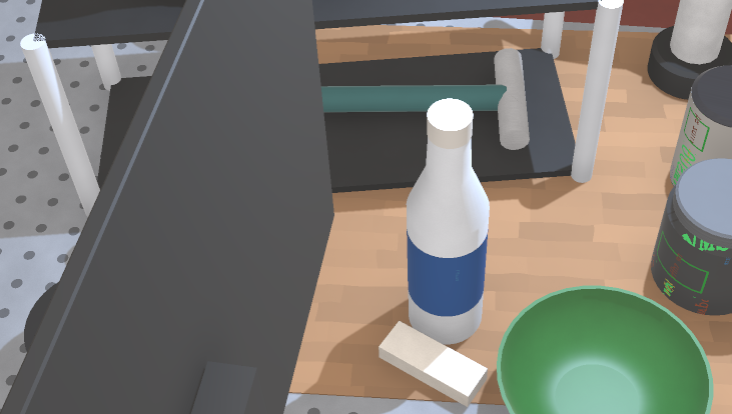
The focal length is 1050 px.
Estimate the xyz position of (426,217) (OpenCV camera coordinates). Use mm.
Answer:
(42, 7, 738)

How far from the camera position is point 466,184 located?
72.3 centimetres

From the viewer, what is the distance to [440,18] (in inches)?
31.69

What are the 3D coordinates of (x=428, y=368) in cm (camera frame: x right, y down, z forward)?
(4.8, 12.5, 81.3)

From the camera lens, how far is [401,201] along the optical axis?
3.098 ft

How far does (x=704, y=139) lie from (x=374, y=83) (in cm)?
32.5

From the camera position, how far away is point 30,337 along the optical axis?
810 millimetres

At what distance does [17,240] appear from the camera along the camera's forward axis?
36.86 inches

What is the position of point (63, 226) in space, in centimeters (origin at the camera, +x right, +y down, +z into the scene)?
(-27.1, 1.7, 94.4)

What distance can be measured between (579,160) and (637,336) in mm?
180

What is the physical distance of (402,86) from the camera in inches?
39.11

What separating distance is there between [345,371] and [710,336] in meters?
0.29

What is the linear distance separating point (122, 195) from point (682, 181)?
0.54m

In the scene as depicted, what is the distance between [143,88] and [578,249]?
453 millimetres

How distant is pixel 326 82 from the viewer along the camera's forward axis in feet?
3.40

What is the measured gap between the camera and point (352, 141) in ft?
3.23

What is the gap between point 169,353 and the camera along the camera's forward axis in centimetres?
46.4
